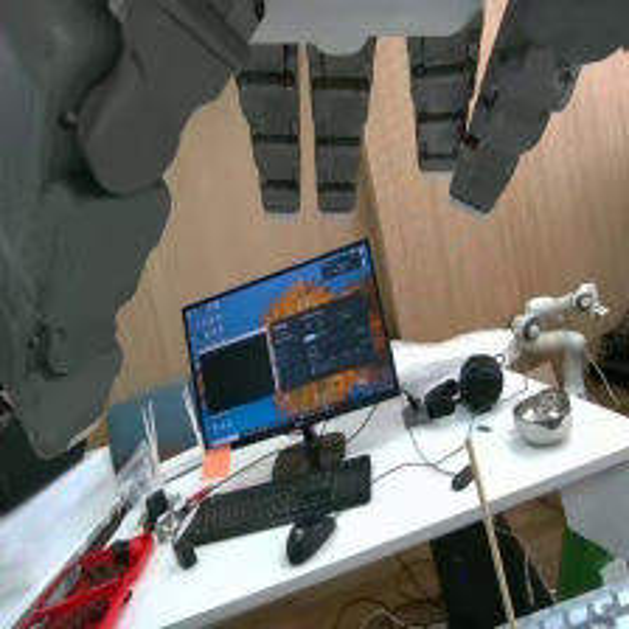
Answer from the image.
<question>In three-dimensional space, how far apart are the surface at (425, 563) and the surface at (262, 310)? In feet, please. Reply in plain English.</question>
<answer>The surface at (262, 310) lies at a distance from the surface at (425, 563) of about 4.1 feet.</answer>
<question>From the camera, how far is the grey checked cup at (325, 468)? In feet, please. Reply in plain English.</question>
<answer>I can't tell, because I don't see any grey checked cup.</answer>
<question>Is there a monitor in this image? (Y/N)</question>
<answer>Y</answer>
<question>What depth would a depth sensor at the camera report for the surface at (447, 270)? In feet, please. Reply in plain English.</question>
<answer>The distance between the lens and the surface at (447, 270) is 8.5 feet.</answer>
